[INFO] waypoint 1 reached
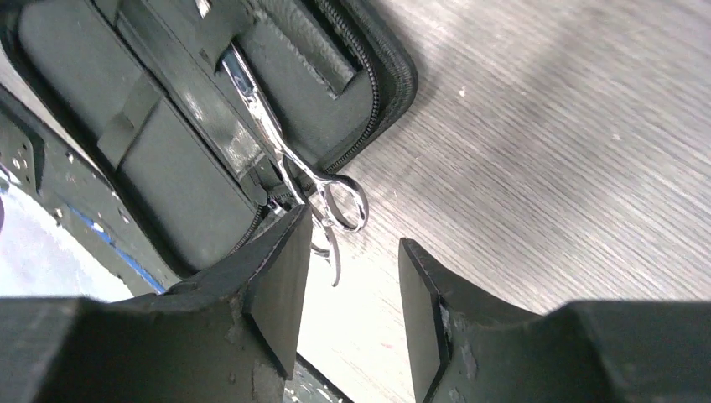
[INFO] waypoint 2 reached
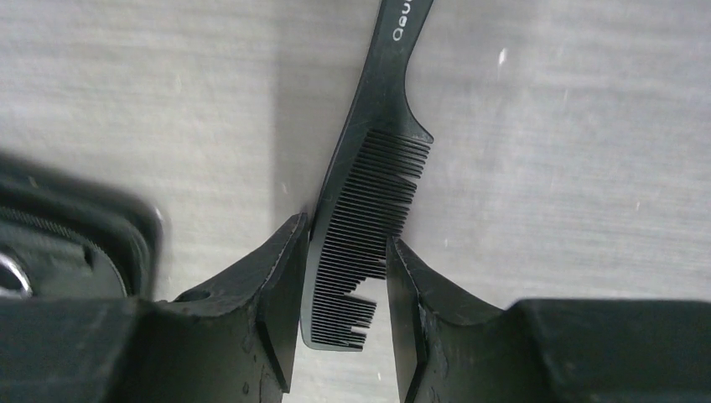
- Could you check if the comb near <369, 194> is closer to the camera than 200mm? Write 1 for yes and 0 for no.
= 1
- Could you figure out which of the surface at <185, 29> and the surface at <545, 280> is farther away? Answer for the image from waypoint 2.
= surface at <545, 280>
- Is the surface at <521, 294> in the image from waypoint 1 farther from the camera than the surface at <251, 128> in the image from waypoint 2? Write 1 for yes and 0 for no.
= 1
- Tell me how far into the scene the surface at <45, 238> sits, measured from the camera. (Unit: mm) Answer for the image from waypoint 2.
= 146
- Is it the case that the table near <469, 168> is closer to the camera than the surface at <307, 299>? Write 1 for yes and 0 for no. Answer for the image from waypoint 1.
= 1
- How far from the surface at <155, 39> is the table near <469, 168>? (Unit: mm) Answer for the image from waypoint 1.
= 182
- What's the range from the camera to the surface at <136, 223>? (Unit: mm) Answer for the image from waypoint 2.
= 147
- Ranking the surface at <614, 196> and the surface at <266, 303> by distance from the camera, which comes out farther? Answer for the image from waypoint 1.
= surface at <614, 196>
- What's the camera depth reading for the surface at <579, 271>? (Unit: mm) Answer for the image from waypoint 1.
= 150
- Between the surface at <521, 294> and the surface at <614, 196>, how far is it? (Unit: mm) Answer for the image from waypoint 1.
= 59
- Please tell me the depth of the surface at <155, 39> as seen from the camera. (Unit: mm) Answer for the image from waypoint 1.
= 199
